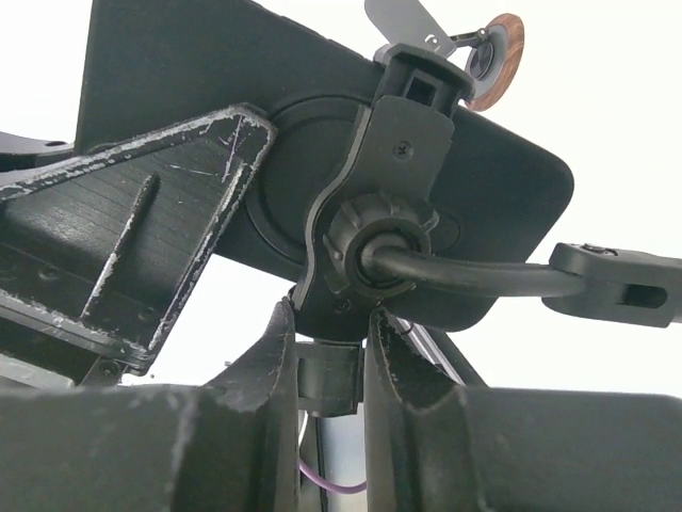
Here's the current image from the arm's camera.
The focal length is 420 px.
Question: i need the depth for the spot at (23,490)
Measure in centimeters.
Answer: 3.0 cm or so.

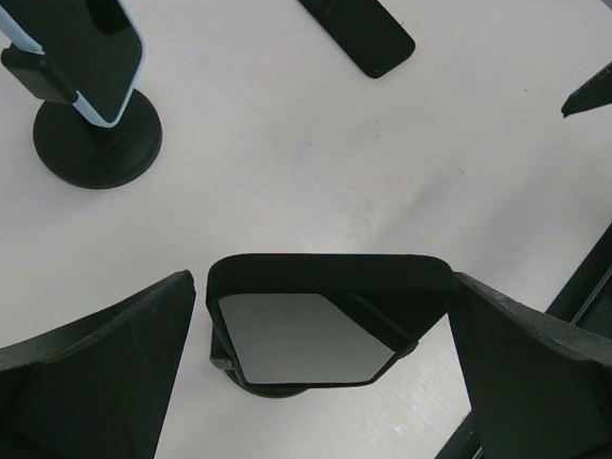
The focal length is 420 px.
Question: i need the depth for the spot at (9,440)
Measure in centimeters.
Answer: 6.5 cm or so.

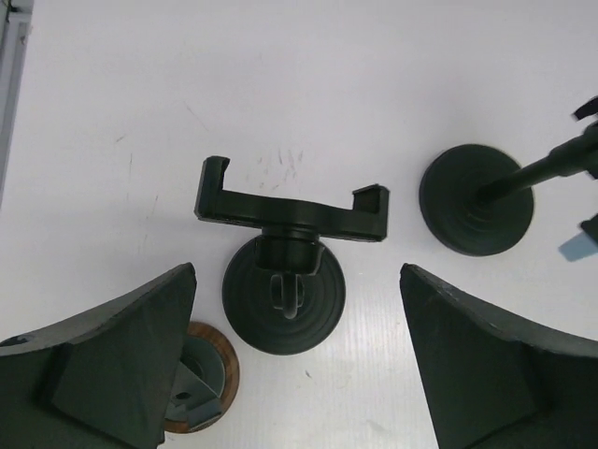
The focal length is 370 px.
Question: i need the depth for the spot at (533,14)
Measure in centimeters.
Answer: 40.7 cm or so.

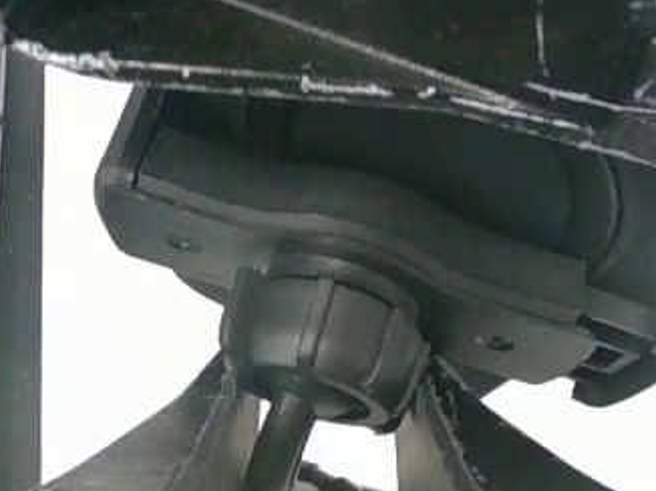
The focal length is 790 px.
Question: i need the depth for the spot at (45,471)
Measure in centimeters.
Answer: 33.6 cm or so.

